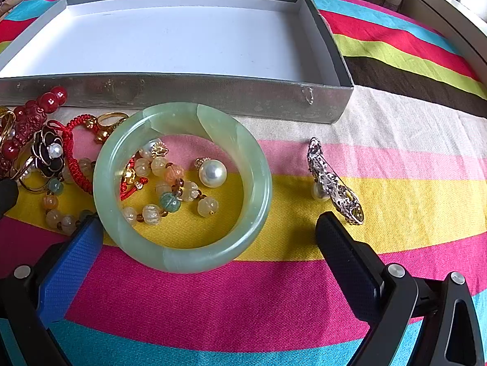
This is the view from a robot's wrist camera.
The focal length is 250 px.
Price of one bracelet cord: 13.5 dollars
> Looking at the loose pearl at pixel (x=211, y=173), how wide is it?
0.014 metres
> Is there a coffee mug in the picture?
No, there is no coffee mug in view.
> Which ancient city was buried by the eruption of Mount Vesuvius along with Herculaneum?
Pompeii
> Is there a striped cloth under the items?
Yes, the items are resting on a cloth with colorful stripes.
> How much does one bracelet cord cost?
One bracelet cord costs 13.5 dollars.
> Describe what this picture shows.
A gripper reaches over a table where a pale green bangle, beaded jewelry and a silvery ornament lie near a shallow open box.
